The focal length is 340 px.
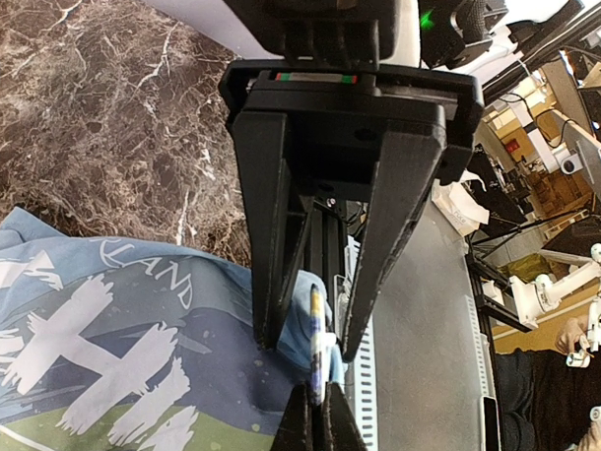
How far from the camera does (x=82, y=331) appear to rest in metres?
0.169

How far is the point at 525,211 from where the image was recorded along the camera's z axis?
3.512 meters

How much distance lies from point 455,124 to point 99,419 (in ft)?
0.836

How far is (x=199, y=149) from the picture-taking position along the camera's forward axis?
0.377 meters

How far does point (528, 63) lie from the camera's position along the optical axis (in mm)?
491

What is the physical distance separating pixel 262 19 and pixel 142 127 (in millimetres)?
316

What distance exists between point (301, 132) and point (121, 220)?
229 mm

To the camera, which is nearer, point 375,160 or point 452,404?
point 375,160

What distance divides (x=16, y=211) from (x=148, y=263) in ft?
0.457

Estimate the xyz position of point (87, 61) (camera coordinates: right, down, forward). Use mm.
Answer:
(-255, -195, 315)

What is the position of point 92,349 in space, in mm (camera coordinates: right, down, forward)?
(-128, 76, 171)

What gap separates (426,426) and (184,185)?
1.492 ft

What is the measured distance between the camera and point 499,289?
83.0 cm

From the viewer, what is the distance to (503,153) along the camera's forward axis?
433.4 cm

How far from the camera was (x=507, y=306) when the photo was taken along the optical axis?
80.8 centimetres

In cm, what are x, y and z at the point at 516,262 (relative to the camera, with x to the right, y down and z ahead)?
(245.3, 42.5, 329.0)

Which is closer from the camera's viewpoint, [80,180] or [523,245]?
[80,180]

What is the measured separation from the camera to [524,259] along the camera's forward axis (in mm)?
3193

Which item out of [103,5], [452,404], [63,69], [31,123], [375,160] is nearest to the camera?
[375,160]

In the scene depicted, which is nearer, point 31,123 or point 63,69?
point 31,123

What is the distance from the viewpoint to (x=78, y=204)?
254 millimetres

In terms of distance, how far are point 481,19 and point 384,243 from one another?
17.9 centimetres

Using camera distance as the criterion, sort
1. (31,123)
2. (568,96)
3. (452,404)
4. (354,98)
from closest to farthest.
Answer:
1. (354,98)
2. (31,123)
3. (452,404)
4. (568,96)
